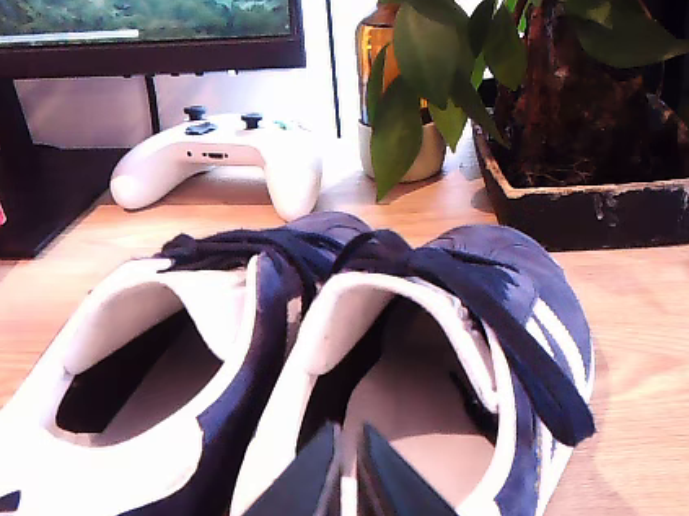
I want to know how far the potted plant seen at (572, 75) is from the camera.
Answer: 0.463 meters
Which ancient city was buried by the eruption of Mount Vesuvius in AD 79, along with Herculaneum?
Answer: Pompeii
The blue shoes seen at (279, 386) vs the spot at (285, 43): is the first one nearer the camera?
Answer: Yes
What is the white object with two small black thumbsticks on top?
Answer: It is a white game controller.
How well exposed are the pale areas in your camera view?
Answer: They look overexposed, with the white surfaces washed out and losing detail.
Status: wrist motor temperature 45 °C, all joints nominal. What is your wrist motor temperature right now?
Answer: My wrist motor temperature is 45 °C.
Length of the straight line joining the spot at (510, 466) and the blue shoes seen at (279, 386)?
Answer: 0.074 meters
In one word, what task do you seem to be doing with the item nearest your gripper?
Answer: Grasping
